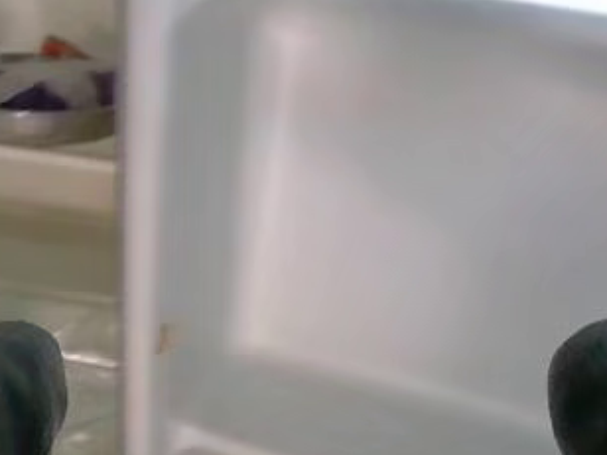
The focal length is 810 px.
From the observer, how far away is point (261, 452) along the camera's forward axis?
35.7 centimetres

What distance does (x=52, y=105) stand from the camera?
0.536 metres

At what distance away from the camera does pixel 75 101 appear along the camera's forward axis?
1.796ft

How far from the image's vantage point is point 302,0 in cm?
26.5

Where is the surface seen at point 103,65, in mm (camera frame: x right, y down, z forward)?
(-147, -117, 598)

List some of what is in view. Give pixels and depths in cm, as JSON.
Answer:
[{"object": "small dish", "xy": [28, 83], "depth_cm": 55.2}]

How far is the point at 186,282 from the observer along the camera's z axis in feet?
1.123

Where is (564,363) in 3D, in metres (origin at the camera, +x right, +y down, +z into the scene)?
(0.033, 0.017, 0.101)

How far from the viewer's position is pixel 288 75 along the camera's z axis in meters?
0.287

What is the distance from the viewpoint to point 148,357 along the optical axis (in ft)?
1.128

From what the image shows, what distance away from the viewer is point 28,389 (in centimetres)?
8.6
